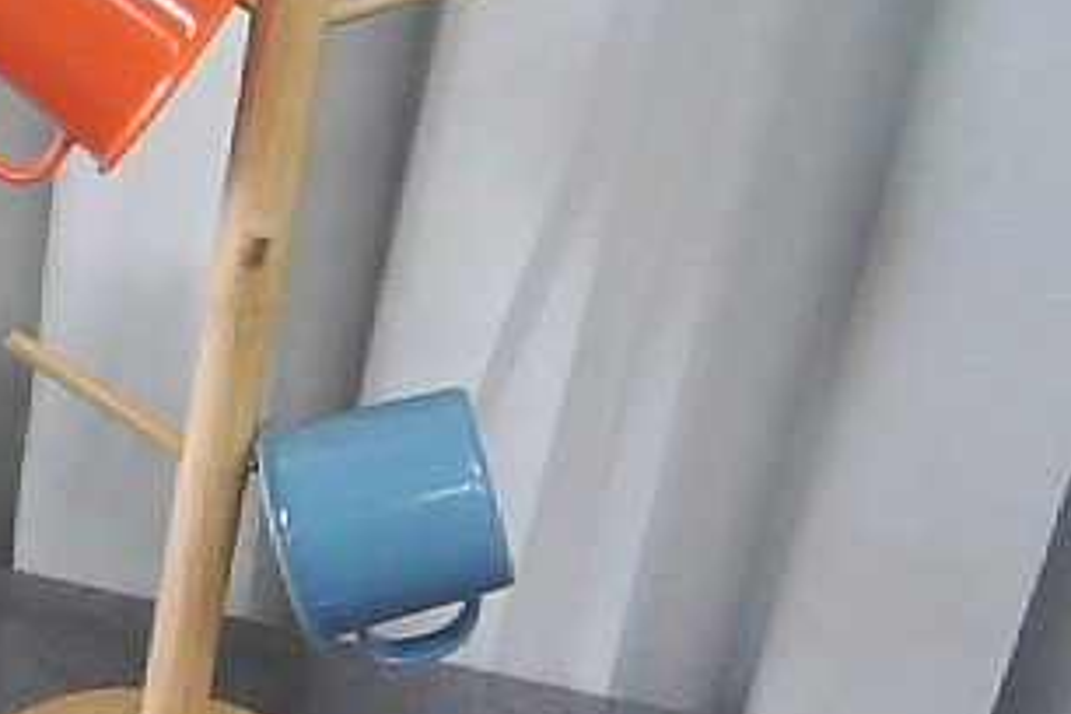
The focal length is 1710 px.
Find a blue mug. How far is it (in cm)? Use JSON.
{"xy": [383, 509], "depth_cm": 50.9}
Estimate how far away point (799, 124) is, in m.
0.61
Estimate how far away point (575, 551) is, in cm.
68.3
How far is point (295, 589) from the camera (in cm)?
51.2
